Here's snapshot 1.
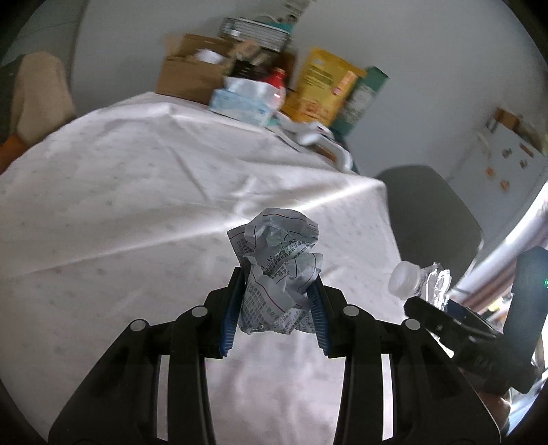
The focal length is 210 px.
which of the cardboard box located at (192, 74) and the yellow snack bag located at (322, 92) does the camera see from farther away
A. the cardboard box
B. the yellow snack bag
B
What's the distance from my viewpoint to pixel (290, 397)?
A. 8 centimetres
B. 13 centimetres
B
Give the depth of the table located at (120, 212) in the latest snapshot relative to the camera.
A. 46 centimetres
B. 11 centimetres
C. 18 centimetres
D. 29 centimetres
C
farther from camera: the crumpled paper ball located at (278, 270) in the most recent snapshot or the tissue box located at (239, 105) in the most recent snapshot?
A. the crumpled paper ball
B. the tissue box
B
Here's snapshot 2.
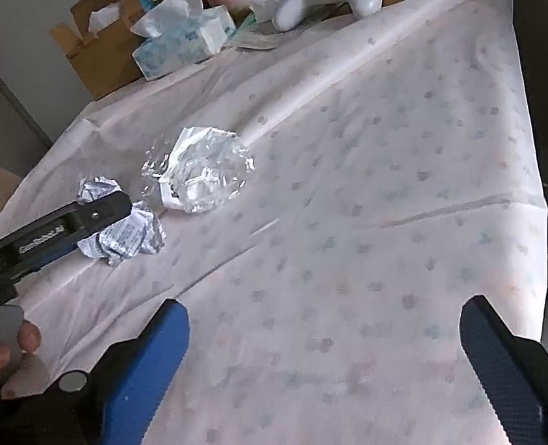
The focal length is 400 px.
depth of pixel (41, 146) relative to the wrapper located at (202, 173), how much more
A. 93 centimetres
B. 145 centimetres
B
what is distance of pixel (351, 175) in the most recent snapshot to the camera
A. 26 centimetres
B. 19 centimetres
A
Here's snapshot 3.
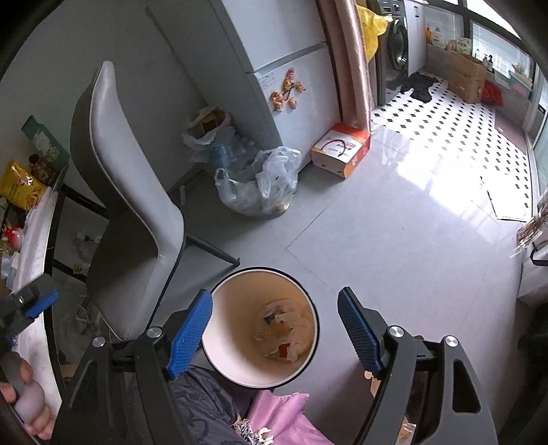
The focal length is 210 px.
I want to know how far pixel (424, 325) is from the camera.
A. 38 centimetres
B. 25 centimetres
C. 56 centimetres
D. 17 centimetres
C
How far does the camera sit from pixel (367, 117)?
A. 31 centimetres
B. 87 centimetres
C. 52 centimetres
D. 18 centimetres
B
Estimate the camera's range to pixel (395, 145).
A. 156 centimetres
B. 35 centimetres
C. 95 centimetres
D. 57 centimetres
C
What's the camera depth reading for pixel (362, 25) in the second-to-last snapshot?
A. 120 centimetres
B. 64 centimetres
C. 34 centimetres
C
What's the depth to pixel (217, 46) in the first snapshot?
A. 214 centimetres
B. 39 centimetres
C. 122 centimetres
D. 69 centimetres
B
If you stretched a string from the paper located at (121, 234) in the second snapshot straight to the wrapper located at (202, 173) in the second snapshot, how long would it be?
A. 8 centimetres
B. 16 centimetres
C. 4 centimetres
A
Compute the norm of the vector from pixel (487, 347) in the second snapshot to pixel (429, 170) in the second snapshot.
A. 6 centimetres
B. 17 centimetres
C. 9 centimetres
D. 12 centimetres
B
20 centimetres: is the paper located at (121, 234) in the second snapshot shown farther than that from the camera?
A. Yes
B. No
A
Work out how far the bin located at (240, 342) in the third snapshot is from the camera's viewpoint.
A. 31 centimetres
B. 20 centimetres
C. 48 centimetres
C
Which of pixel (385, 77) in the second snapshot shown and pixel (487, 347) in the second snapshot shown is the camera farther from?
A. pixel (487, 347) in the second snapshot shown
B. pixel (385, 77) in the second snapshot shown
B
